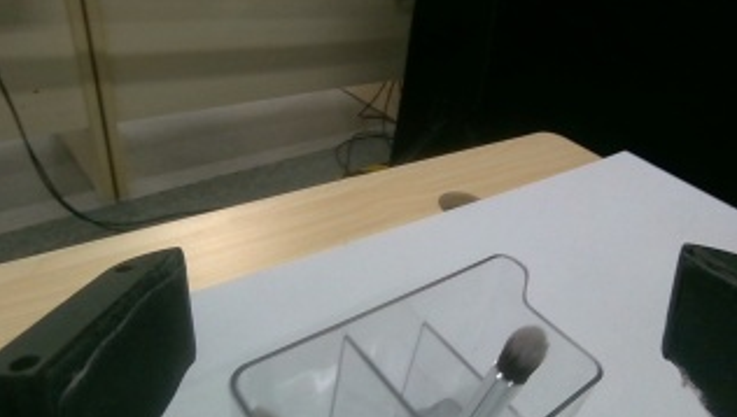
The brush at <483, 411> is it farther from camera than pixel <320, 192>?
No.

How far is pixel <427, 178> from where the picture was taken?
About 51 centimeters.

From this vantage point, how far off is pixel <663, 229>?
About 45 centimeters.

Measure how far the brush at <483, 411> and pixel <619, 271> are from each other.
About 32 centimeters.

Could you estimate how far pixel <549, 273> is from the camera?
About 38 centimeters.

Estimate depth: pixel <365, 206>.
About 45 centimeters.

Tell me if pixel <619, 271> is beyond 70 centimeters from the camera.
No.

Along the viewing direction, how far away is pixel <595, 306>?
About 35 centimeters.

